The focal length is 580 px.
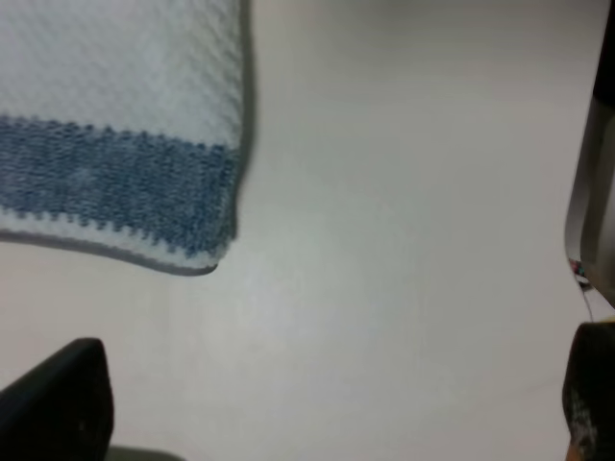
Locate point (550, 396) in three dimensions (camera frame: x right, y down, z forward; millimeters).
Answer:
(126, 87, 307)

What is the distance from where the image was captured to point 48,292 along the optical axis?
32.8 cm

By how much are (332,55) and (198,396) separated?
20.0 centimetres

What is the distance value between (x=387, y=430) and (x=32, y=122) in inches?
9.75

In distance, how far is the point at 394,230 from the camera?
29.0 cm

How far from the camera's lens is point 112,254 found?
311 millimetres

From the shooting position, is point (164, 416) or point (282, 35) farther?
point (164, 416)

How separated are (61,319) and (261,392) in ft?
0.394

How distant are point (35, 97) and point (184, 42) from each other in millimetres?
85

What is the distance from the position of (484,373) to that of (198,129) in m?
0.192

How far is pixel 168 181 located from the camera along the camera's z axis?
0.293 meters

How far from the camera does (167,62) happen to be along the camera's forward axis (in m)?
0.274

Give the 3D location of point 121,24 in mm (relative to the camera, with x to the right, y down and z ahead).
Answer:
(-86, -95, 274)

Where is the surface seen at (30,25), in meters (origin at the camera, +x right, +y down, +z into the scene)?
(-0.132, -0.097, 0.281)

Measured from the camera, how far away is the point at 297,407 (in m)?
0.328

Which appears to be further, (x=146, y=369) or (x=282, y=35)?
(x=146, y=369)

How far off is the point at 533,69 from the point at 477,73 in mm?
24

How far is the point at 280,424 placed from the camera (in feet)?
1.091

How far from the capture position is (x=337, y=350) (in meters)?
0.314

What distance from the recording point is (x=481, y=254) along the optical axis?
0.947 feet
